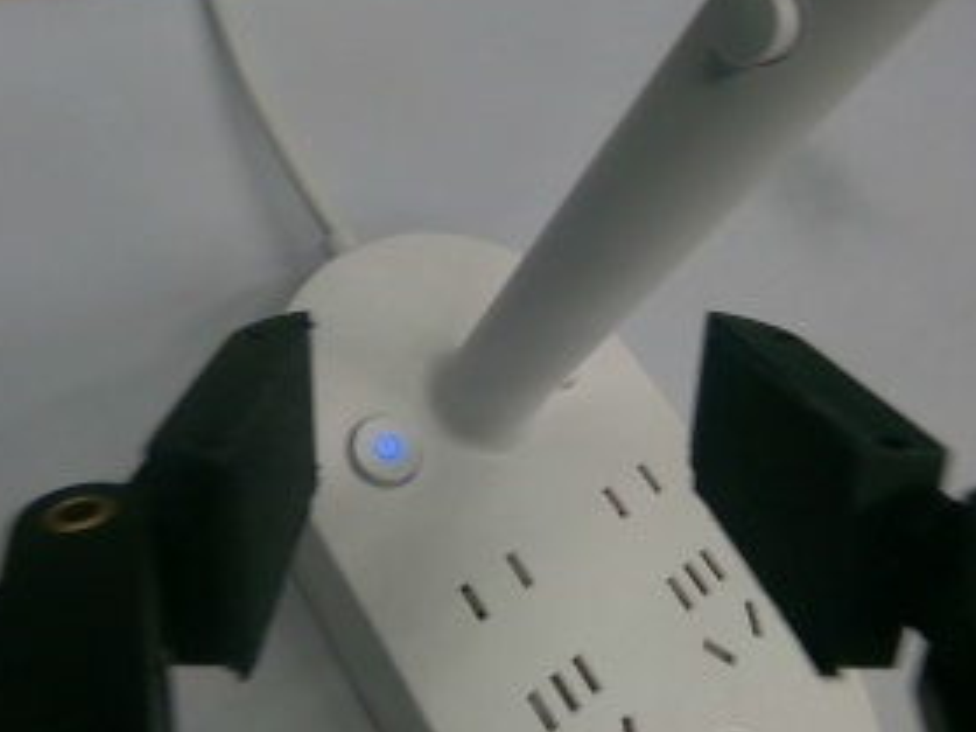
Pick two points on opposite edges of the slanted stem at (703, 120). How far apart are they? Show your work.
True size ≈ 2.0 cm
Edges: (655, 72), (759, 176)
Apparent size = √((759 − 655)² + (176 − 72)²) = 147 px
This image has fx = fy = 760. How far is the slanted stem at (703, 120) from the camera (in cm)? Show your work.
Distance = focal length × true size / apparent size = 760 × 2.0 / 147 = 10.3 cm
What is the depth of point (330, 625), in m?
0.16
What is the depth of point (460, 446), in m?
0.17
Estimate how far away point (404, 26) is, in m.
0.29
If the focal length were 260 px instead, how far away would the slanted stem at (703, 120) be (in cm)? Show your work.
Distance = focal length × true size / apparent size = 260 × 2.0 / 147 = 3.5 cm
